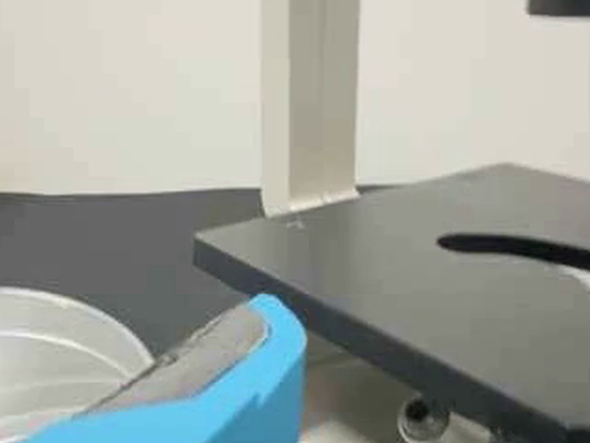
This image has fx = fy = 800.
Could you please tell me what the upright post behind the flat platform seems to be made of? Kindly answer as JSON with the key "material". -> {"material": "probably painted metal"}
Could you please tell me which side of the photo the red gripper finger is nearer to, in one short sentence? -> The gripper finger is actually blue rather than red, and it is nearer to the left side.
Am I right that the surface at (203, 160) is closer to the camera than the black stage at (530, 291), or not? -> Nope
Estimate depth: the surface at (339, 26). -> 35.7 cm
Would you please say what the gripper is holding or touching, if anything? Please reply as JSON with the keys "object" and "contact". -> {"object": "clear, round, dish-like item", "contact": "right beside the finger's pad, but it's unclear whether it is held or touched"}
